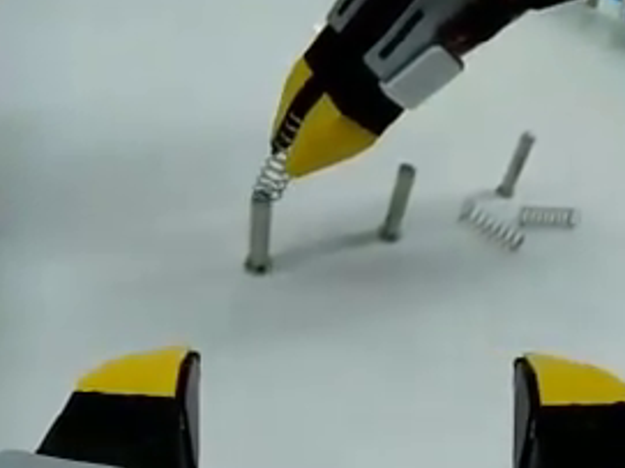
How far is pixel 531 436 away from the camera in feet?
0.266

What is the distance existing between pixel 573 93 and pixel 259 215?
0.490m

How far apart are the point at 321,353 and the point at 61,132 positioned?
0.935ft

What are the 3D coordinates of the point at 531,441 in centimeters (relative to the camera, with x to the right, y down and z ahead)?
(4.0, 4.2, 8.1)

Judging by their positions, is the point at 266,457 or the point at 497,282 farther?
the point at 497,282

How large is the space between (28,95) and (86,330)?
0.282 m

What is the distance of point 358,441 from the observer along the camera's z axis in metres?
0.229

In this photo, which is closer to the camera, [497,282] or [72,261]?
[72,261]

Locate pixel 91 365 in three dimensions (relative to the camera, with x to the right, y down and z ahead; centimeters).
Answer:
(-11.9, 7.5, 23.9)

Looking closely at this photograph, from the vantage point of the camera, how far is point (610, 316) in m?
0.292

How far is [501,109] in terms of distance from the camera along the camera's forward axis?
486 mm

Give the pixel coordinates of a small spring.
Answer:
(268, 171)

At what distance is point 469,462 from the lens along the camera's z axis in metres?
0.221

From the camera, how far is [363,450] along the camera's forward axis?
0.225 m

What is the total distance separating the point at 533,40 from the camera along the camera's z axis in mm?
678

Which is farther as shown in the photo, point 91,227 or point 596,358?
point 91,227

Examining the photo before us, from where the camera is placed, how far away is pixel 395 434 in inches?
9.15

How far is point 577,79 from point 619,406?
2.095ft
